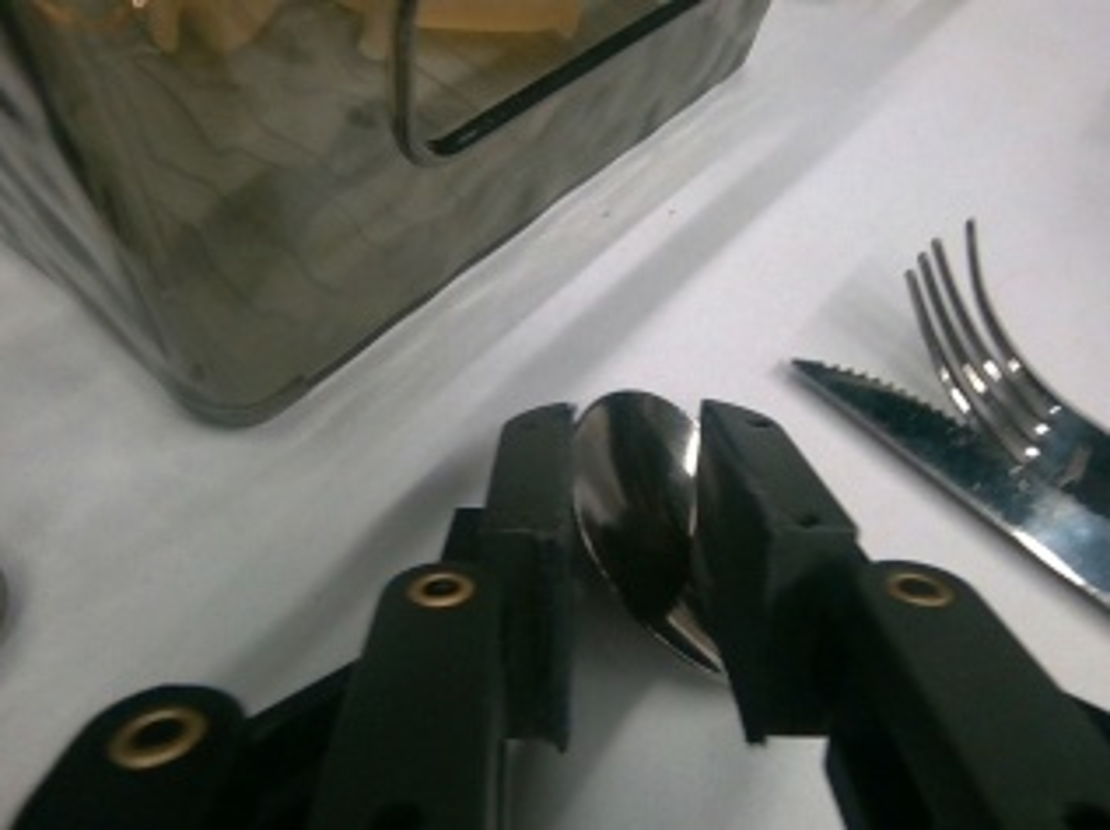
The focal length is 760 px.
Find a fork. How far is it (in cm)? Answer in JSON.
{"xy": [1045, 432], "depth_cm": 13.6}
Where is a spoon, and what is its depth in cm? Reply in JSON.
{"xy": [635, 439], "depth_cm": 9.3}
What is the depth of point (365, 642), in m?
0.06
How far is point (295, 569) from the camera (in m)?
0.10
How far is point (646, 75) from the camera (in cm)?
14.1
